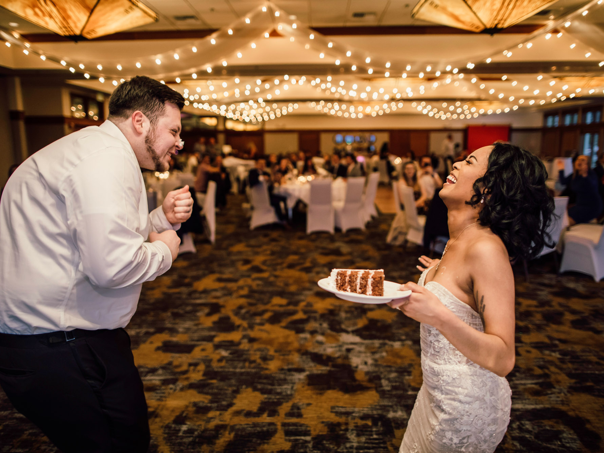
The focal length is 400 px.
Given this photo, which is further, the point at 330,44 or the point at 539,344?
the point at 330,44

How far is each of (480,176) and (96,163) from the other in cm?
113

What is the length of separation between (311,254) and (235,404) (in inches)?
138

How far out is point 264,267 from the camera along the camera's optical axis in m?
5.26

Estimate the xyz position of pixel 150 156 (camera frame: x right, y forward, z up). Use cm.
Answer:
(-49, 129, 23)

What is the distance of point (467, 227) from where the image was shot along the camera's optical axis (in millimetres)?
1311

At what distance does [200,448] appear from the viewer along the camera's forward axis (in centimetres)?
211

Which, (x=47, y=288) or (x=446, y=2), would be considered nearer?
(x=47, y=288)

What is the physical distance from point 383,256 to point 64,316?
16.1ft

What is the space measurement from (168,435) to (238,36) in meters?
5.87

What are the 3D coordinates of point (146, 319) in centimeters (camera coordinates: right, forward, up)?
(-143, 365, -86)

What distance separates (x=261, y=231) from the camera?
745 cm

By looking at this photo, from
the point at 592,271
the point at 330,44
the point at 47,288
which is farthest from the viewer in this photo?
the point at 330,44

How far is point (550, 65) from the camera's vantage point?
750cm

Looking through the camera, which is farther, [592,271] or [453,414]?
[592,271]

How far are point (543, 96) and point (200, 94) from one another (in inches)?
378

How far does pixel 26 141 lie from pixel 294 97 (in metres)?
8.14

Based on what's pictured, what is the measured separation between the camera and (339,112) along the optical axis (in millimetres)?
17027

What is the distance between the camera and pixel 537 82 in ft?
35.5

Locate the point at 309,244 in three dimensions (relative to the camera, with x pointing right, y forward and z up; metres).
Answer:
(0.12, 6.46, -0.29)

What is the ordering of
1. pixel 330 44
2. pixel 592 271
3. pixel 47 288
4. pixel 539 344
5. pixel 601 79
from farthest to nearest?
pixel 601 79 → pixel 330 44 → pixel 592 271 → pixel 539 344 → pixel 47 288

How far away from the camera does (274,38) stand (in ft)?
25.1

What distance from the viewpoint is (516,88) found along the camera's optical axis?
11.1m
